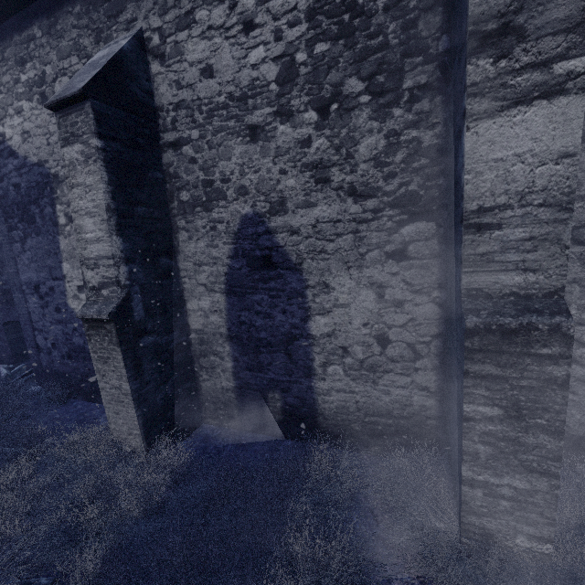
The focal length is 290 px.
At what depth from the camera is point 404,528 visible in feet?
9.02

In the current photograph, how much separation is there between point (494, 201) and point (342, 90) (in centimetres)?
214

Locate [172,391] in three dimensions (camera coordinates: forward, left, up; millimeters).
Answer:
(4398, 1807, -1491)

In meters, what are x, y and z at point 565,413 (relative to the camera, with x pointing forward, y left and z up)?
(1.97, -1.84, -0.82)

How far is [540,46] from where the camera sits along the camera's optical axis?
1767 mm

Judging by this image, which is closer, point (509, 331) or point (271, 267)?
point (509, 331)

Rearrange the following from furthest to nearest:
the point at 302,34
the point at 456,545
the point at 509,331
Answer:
1. the point at 302,34
2. the point at 456,545
3. the point at 509,331

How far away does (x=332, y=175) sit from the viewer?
11.2 feet

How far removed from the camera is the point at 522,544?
2.29 metres

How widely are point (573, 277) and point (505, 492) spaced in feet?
6.71

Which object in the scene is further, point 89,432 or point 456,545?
point 89,432

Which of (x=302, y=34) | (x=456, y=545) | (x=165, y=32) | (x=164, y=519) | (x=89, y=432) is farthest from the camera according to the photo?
(x=89, y=432)

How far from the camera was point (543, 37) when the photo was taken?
175 centimetres

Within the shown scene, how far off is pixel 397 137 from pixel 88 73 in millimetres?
3683

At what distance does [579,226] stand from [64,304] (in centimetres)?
783

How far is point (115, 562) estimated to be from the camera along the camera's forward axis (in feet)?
8.58

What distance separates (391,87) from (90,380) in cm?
709

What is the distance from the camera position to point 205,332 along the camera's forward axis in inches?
181

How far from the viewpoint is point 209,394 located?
190 inches

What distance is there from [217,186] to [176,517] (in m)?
3.84

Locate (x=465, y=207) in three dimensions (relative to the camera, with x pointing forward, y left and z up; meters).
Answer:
(2.07, -1.23, 0.60)

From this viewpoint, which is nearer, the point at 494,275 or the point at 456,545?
the point at 494,275

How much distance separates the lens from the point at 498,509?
7.54ft
